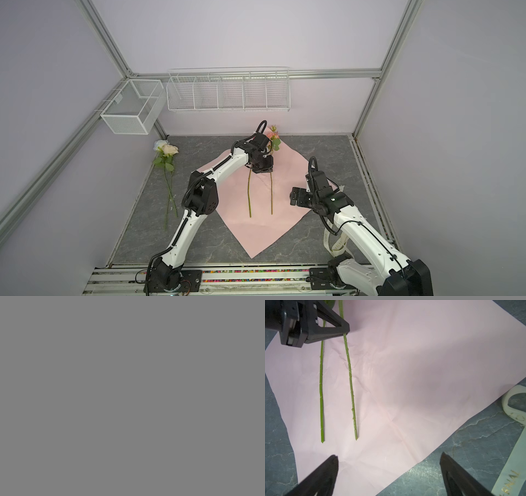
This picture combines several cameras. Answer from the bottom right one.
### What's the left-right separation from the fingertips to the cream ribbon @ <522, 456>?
189 mm right

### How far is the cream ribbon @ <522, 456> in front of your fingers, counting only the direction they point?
roughly 42 mm

